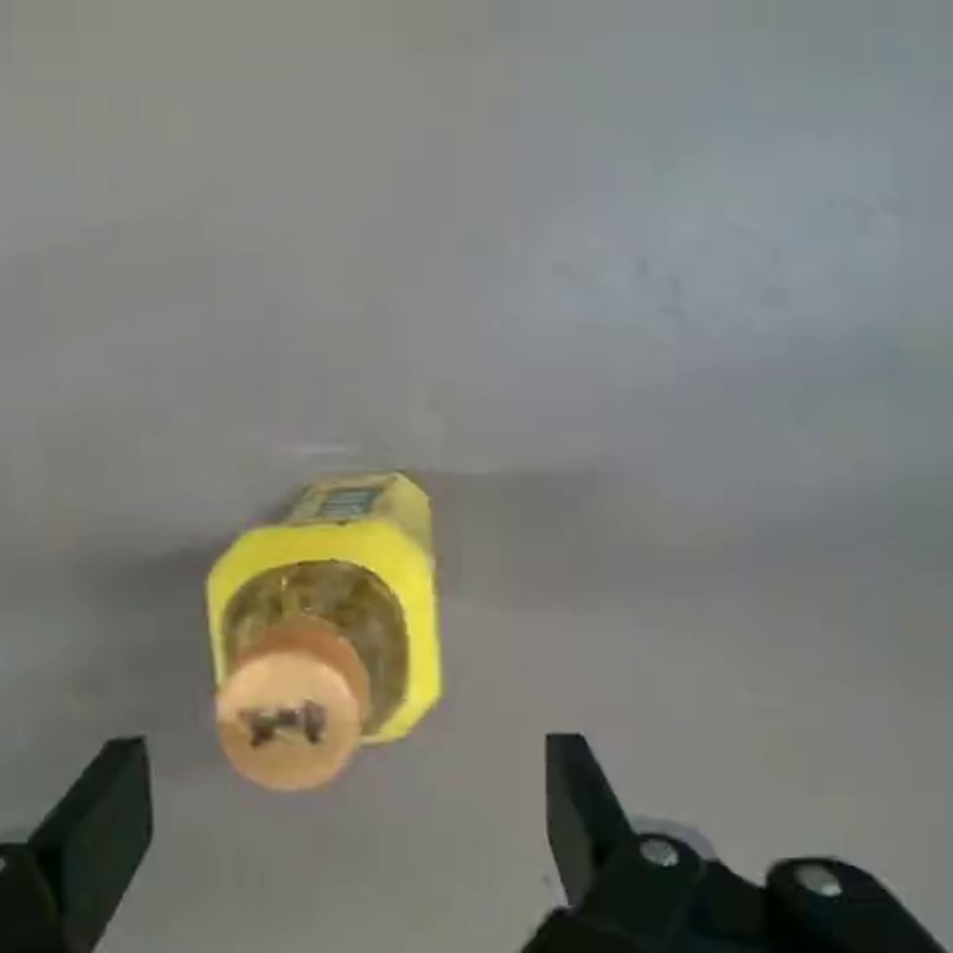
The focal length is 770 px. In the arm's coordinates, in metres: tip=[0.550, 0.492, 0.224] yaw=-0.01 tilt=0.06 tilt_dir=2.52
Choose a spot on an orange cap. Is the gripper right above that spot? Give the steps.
Orange cap: pixel (294, 699)
Where the gripper would land: (353, 749)
Gap right in the picture ≈ -0.011 m
Gap up in the picture ≈ 0.012 m
Picture right, in the arm's axes = (cos(yaw), sin(yaw)) = (cos(-0.01), sin(-0.01)) = (1.000, -0.010)
Picture up, in the arm's axes = (-sin(yaw), cos(yaw)) = (0.010, 1.000)
Move = gap right × picture right + gap up × picture up = -0.011 × (1.000, -0.010) + 0.012 × (0.010, 1.000) = (-0.011, 0.012) m
New position = tip + move = (0.550, 0.492) + (-0.011, 0.012) = (0.539, 0.504) m
Distance to move = √((-0.011)² + 0.012²) = 0.016 m
Lined up (within 0.02 m)? 0.016 < 0.02, so yes
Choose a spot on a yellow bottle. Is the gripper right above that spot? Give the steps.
Yellow bottle: pixel (320, 596)
Where the gripper would land: (353, 749)
Gap right in the picture ≈ -0.010 m
Gap up in the picture ≈ 0.026 m
Picture right, in the arm's axes = (cos(yaw), sin(yaw)) = (cos(-0.01), sin(-0.01)) = (1.000, -0.010)
Picture up, in the arm's axes = (-sin(yaw), cos(yaw)) = (0.010, 1.000)
Move = gap right × picture right + gap up × picture up = -0.010 × (1.000, -0.010) + 0.026 × (0.010, 1.000) = (-0.010, 0.026) m
New position = tip + move = (0.550, 0.492) + (-0.010, 0.026) = (0.540, 0.518) m
Distance to move = √((-0.010)² + 0.026²) = 0.028 m
Lined up (within 0.02 m)? 0.028 ≥ 0.02, so no
